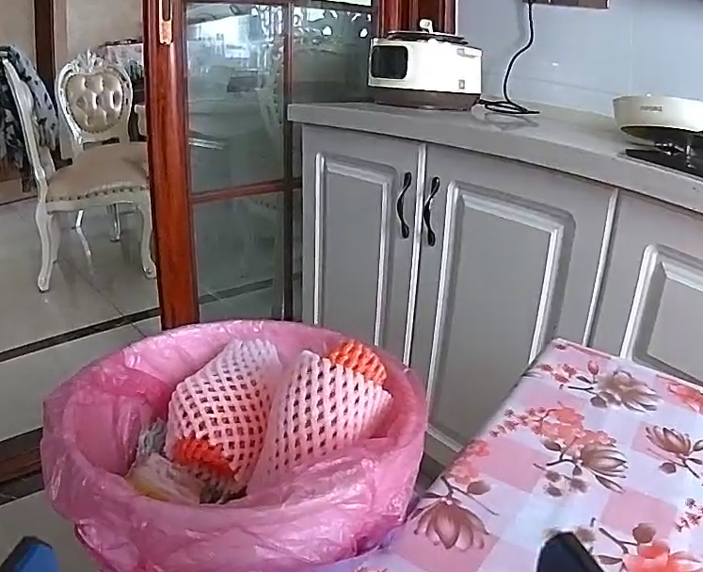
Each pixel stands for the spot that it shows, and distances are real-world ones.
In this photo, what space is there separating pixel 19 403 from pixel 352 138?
47.98 inches

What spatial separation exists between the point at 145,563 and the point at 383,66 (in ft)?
4.074

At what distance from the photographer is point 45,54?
459.8 centimetres

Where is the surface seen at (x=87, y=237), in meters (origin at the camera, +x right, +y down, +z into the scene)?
(-1.491, -0.313, 3.084)

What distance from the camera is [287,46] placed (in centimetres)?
143.2

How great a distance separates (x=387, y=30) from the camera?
1.553 metres

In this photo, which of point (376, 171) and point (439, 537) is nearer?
point (439, 537)

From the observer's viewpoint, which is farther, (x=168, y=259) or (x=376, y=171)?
(x=168, y=259)

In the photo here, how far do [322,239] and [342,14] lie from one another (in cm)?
68.2

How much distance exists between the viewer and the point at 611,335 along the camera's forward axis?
2.709ft

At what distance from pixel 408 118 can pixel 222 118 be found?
54.6 cm

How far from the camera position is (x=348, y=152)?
1.205 m

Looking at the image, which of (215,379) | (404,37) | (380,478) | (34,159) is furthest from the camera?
(34,159)

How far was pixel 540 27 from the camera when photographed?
1371 millimetres

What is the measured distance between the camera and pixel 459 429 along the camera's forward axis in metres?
1.125

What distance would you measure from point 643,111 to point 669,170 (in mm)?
323

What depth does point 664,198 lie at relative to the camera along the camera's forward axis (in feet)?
2.278

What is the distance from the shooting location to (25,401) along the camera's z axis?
1.515 metres

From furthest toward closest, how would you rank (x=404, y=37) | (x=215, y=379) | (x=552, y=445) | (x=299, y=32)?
1. (x=299, y=32)
2. (x=404, y=37)
3. (x=552, y=445)
4. (x=215, y=379)

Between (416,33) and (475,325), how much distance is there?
69.7 cm

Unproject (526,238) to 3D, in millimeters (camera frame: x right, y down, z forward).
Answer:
(285, -82, 918)

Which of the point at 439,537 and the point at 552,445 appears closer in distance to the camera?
the point at 439,537

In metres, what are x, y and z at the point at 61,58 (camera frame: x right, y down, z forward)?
(-2.390, -2.041, 4.268)
